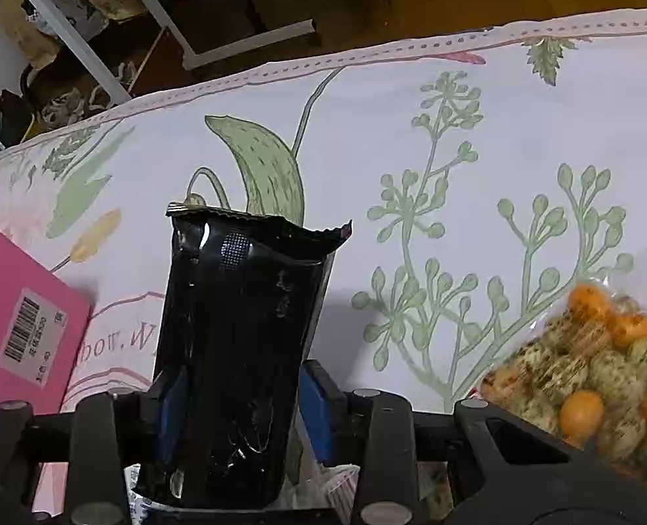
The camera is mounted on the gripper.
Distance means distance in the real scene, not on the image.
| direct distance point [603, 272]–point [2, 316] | 0.298m |
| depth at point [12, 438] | 0.067m |
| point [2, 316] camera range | 0.226m |
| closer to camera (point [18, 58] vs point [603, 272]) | Point [603, 272] |
